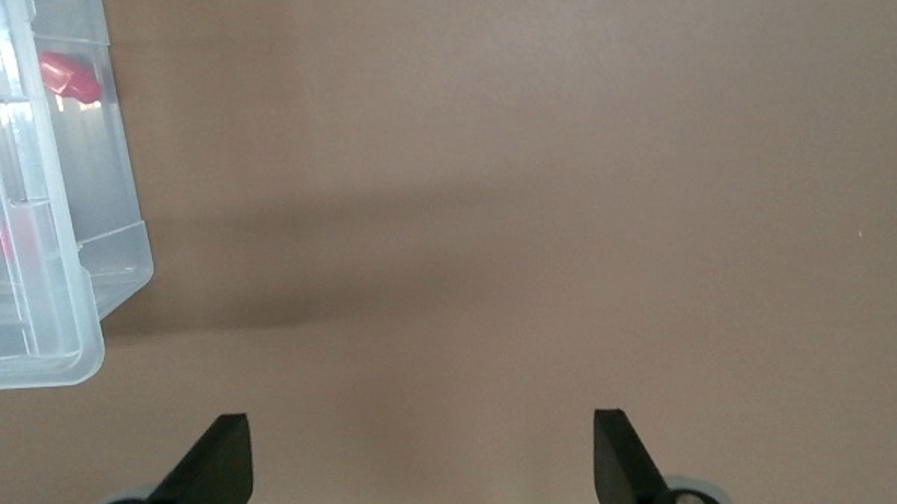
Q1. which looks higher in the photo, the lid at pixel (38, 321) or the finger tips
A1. The lid at pixel (38, 321).

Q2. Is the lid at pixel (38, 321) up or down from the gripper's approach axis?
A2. Down.

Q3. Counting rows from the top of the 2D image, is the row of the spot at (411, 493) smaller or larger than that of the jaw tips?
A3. Larger.

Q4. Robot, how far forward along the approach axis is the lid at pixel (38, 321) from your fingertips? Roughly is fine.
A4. 30 centimeters.

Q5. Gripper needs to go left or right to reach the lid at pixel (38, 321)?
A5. Left.

